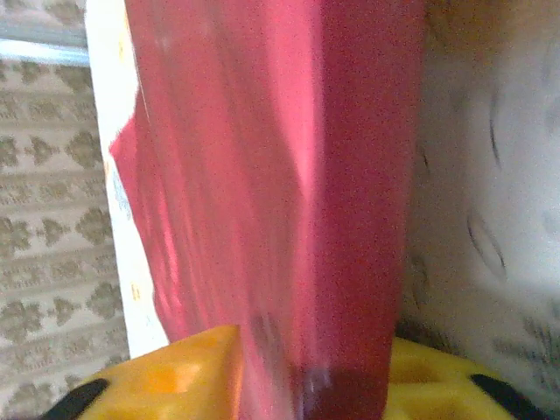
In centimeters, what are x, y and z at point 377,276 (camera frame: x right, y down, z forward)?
(2.0, 1.4, 7.2)

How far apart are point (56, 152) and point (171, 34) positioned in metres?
0.536

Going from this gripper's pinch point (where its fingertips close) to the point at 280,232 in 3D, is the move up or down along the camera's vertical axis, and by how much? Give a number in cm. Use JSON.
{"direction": "up", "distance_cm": 2.8}

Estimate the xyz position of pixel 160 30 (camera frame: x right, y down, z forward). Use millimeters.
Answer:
(-74, -108, 204)

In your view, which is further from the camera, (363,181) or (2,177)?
(2,177)

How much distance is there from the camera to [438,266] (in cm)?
7.5

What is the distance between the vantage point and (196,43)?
0.529 ft

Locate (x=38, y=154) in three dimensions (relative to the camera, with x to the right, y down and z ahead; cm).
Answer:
(-42.5, -9.6, 58.7)

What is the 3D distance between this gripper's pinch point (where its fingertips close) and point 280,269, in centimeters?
3.1

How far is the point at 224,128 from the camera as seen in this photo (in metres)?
0.147

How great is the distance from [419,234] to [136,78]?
0.962 ft

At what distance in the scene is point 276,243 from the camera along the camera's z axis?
0.122 m

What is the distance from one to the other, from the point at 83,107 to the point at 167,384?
0.690 meters

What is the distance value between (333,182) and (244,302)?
0.099m

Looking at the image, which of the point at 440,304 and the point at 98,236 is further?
the point at 98,236

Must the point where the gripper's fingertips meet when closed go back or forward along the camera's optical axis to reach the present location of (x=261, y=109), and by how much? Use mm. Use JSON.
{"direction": "forward", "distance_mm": 23}

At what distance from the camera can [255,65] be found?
115 millimetres

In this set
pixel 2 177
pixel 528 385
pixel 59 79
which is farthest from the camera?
pixel 59 79

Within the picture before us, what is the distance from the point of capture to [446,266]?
0.242ft

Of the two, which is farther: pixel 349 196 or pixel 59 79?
pixel 59 79

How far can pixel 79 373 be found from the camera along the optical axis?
0.612 meters

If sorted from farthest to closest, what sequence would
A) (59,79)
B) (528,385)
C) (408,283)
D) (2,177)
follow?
(59,79) → (2,177) → (408,283) → (528,385)

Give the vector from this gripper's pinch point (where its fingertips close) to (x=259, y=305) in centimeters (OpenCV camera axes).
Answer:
(-1.1, 0.4, 4.6)

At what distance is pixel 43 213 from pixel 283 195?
2.080ft

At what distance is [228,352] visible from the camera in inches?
2.95

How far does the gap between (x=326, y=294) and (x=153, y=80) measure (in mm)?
212

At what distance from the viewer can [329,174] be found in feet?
0.230
